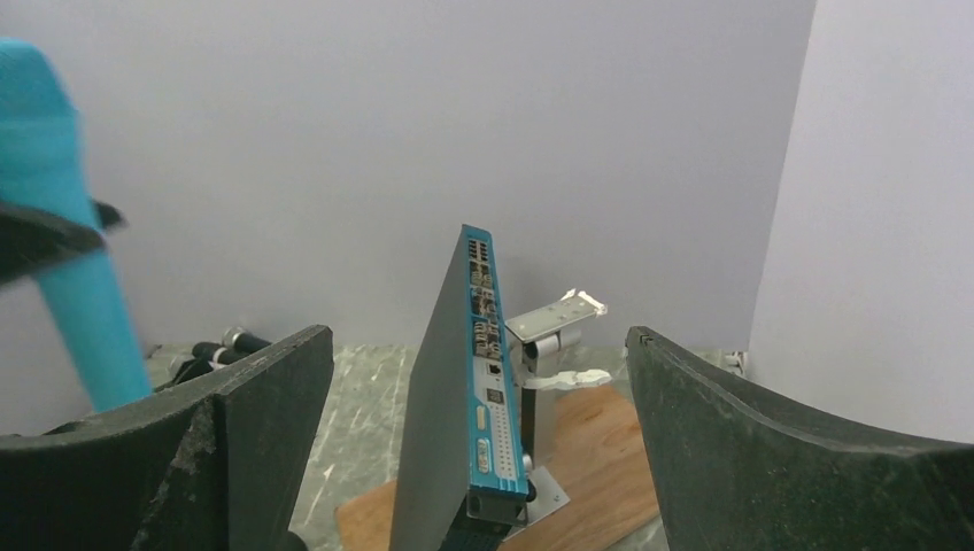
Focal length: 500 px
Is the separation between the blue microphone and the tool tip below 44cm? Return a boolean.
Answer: true
